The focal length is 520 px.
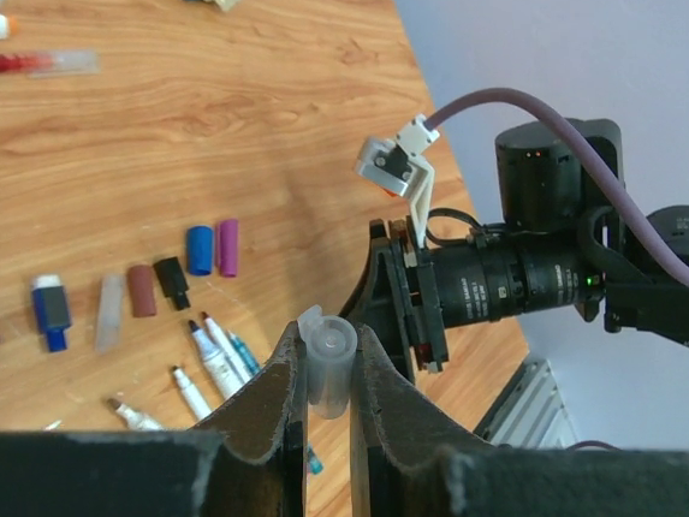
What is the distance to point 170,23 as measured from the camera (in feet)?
1.28

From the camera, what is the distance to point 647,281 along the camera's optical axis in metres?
0.29

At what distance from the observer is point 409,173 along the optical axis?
321 millimetres

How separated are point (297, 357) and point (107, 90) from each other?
0.956ft

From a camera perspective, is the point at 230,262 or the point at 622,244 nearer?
the point at 622,244

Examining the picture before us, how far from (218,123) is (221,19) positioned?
10.2 cm

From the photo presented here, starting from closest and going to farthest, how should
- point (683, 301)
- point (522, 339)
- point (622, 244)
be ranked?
point (683, 301)
point (622, 244)
point (522, 339)

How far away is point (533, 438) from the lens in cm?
65.5

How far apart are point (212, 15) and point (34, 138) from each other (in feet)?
0.66

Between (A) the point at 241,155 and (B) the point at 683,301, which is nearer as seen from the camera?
(B) the point at 683,301

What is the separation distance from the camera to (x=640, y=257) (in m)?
0.30

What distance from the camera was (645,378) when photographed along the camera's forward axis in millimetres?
699

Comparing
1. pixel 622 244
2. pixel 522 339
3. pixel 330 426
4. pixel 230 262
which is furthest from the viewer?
pixel 522 339

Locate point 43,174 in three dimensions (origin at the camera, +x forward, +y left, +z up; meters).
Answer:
(0.288, 0.168, 0.047)

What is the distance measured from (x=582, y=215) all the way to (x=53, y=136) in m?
0.31

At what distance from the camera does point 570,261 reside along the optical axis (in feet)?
1.07

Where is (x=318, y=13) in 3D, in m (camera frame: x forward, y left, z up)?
(0.551, 0.028, 0.256)

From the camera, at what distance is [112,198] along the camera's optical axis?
315 mm

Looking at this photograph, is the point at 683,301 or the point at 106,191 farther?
the point at 106,191

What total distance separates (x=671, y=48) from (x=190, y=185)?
1.861 ft

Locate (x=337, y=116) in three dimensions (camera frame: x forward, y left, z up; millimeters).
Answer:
(527, 8, 143)

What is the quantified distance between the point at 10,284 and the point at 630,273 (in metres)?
0.34

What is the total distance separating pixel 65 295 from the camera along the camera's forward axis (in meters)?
0.27
